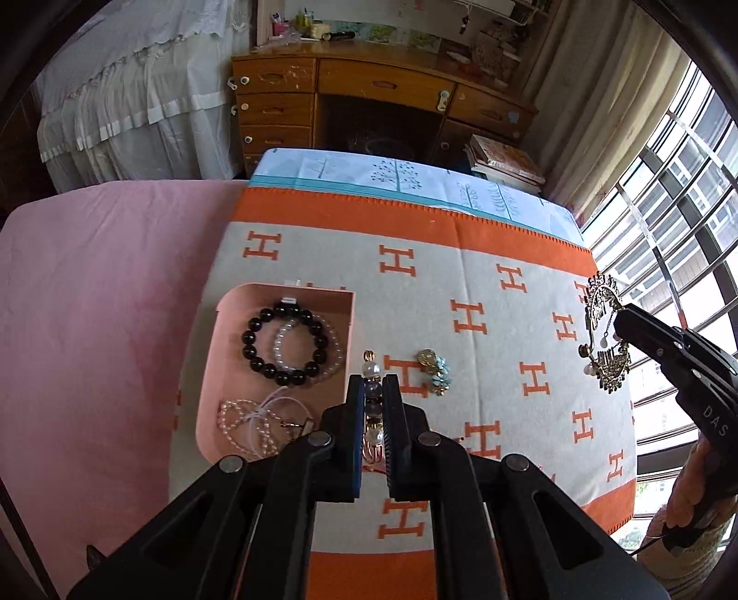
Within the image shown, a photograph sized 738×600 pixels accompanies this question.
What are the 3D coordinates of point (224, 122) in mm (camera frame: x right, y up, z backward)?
(-634, 847, -932)

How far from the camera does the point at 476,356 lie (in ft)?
1.026

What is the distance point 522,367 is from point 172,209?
0.733m

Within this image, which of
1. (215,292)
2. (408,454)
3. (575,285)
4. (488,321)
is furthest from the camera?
(575,285)

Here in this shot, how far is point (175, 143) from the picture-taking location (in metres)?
0.862

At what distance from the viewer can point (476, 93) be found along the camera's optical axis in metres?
0.741

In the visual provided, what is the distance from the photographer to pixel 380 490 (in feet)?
0.773

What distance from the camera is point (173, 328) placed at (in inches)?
15.77

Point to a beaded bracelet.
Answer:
[372, 402]

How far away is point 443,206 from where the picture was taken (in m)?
0.424

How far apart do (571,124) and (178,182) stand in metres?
1.212

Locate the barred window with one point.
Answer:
[669, 222]

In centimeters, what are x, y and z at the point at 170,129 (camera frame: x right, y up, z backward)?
(-83.3, 77.9, -79.2)

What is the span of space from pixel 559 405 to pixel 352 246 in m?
0.347

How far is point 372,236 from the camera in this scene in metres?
0.369

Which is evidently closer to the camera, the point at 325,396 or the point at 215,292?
the point at 325,396

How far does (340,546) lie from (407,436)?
0.231 meters

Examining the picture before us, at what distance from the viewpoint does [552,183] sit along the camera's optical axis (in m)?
0.737

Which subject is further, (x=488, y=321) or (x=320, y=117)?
(x=320, y=117)
